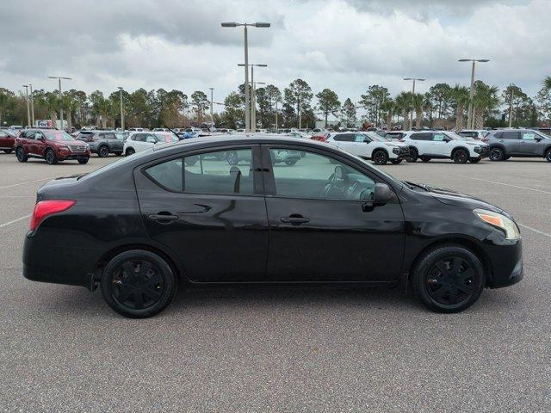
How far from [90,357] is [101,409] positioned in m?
0.70

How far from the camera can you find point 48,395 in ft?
9.75

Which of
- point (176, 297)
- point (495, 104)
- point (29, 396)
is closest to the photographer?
point (29, 396)

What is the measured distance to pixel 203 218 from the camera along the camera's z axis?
13.2ft

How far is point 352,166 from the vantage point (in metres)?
4.22

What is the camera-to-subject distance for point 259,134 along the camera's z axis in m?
4.59

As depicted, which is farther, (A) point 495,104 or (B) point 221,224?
(A) point 495,104

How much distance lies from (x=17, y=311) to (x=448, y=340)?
3608 millimetres

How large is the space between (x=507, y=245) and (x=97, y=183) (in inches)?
138

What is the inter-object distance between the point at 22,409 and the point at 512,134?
28.7 meters

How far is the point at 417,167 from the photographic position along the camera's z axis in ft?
74.2

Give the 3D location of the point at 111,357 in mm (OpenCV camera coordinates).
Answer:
(-1149, 1058, 3455)

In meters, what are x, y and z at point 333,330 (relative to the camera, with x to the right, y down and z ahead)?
(0.46, 0.99, 3.91)

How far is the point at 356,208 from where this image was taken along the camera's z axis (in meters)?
4.13

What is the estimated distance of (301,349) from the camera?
3588 millimetres

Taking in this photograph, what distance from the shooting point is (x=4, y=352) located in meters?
3.52

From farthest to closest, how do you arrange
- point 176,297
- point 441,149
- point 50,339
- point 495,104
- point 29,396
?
point 495,104, point 441,149, point 176,297, point 50,339, point 29,396

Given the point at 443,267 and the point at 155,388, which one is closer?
the point at 155,388

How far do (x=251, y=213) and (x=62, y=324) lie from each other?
1790 mm

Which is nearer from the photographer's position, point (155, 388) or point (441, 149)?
point (155, 388)

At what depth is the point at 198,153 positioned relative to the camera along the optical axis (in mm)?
4156

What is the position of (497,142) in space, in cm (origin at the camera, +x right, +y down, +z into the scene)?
(1228, -355, 2733)

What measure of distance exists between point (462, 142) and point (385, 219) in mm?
23084
